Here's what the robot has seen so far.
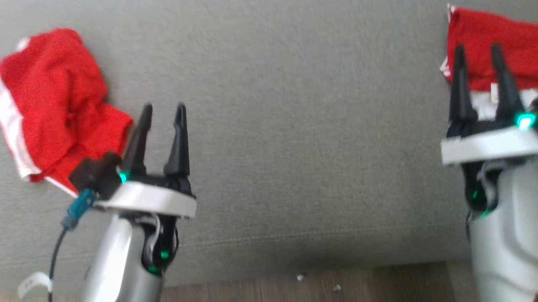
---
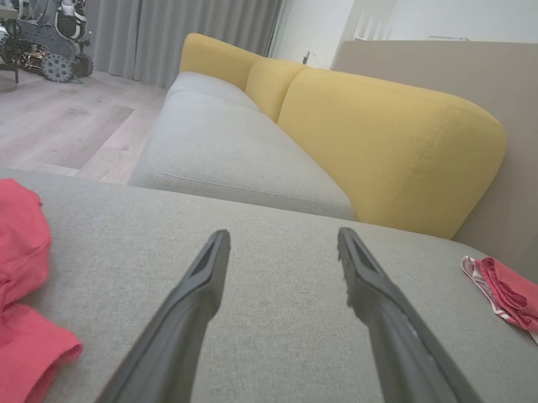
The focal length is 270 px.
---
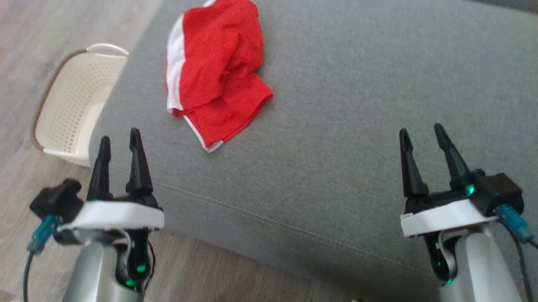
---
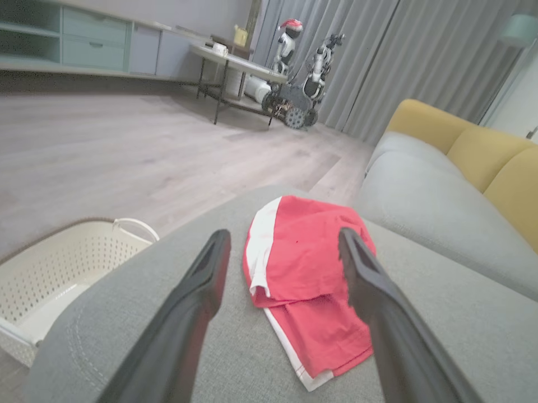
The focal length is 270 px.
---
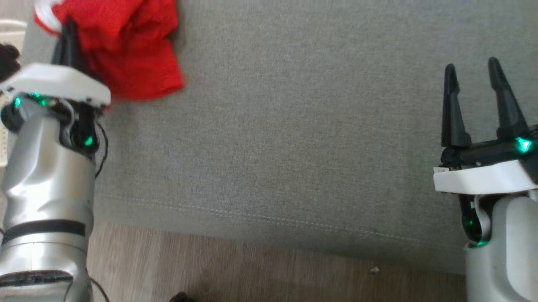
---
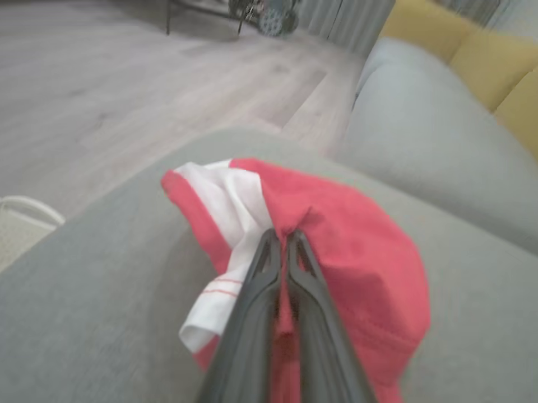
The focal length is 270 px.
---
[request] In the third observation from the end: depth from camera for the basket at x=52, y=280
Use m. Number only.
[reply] 0.61
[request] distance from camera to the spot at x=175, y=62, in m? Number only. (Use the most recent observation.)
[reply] 1.39
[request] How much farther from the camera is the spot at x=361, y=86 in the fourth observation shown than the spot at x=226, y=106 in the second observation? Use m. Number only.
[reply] 2.15
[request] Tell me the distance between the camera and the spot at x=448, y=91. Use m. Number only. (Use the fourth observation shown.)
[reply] 3.14
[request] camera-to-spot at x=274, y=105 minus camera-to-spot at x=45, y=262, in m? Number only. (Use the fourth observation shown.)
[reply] 2.40
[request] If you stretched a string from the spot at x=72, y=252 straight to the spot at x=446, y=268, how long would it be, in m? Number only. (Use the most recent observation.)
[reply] 0.32
